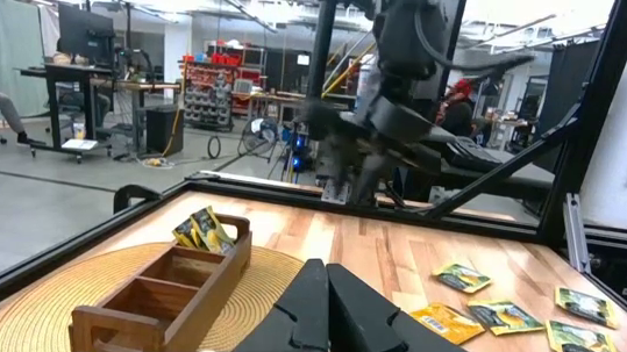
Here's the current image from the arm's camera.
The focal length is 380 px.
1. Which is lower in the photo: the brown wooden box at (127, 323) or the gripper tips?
In the photo, the brown wooden box at (127, 323) appears lower than the gripper tips.
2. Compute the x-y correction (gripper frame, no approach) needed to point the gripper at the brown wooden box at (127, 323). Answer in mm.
Shift 134 mm to the left and 116 mm down.
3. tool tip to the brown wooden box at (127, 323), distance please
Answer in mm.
About 223 mm straight-line.
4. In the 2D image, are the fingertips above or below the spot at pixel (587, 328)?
The fingertips appear above the spot at pixel (587, 328) in the 2D image.
